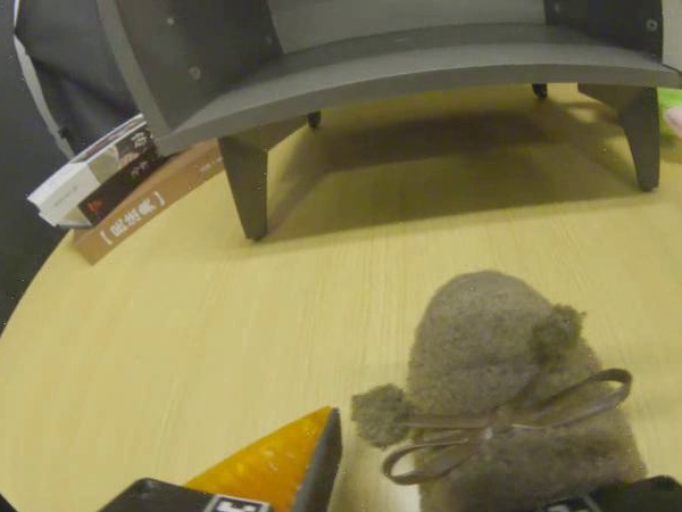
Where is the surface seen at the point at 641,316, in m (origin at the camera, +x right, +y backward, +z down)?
(0.186, -0.169, 0.043)

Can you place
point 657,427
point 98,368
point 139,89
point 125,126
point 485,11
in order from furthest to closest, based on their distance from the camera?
point 125,126 > point 485,11 > point 98,368 > point 139,89 > point 657,427

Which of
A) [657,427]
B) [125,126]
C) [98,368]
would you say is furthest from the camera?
[125,126]

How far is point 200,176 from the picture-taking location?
0.499 metres

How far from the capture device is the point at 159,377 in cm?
25.2

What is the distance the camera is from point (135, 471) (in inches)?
7.37

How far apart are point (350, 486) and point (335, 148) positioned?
42.6cm

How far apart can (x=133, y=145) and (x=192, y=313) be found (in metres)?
0.314

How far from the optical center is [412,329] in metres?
0.224

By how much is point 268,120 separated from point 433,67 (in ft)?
0.404

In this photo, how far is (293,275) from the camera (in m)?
0.295

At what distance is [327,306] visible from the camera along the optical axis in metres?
0.260

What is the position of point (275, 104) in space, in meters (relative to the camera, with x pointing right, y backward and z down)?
(-0.050, -0.237, -0.122)

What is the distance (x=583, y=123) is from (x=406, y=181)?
0.871ft

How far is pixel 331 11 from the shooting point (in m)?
0.395

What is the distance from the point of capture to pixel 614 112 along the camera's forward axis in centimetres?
37.5

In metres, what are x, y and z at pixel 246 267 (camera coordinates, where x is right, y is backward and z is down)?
(-0.086, -0.322, 0.012)

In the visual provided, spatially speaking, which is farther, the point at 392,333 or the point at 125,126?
the point at 125,126

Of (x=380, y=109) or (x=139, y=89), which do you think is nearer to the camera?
(x=139, y=89)

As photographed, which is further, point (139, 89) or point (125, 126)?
point (125, 126)

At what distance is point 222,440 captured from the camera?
198 mm

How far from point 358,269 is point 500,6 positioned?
1.489 feet

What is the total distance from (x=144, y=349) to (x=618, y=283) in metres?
0.378
